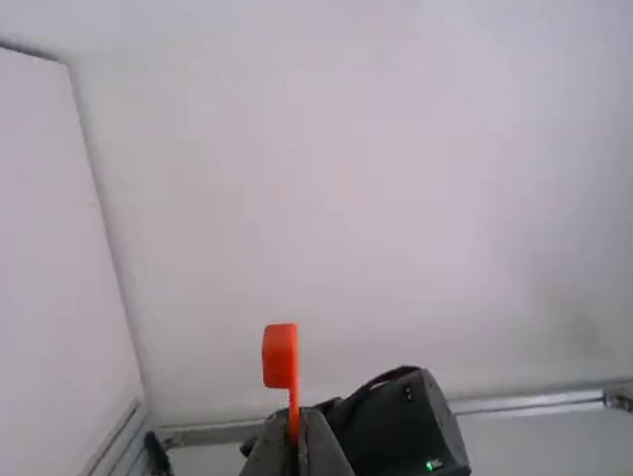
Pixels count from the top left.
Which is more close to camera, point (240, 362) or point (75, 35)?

The nearer one is point (75, 35).

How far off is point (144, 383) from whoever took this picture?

It's roughly 1.050 metres from the lens.

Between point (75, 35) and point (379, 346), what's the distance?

It comes to 0.781 metres.

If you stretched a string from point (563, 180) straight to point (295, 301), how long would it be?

0.549 metres

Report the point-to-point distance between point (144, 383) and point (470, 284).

They're about 0.715 metres apart.

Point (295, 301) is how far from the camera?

The camera is 0.999 metres from point (295, 301).

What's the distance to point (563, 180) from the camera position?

Around 0.926 metres.

